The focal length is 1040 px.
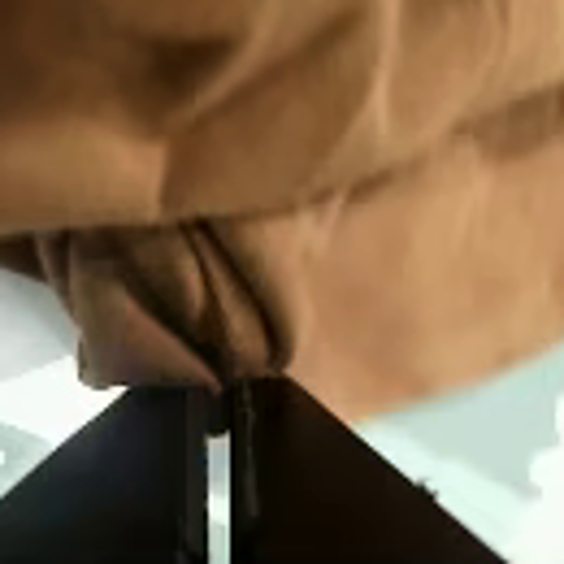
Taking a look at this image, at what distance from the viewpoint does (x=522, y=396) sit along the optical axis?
31.2 cm

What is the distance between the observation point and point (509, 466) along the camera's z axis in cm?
32.1

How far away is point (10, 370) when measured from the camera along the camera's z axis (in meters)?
0.17

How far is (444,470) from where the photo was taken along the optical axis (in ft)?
0.96

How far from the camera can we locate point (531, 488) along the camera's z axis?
0.34 metres

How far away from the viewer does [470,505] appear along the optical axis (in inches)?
12.20

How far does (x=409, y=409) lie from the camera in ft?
0.88

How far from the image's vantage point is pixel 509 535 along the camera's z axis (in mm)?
336
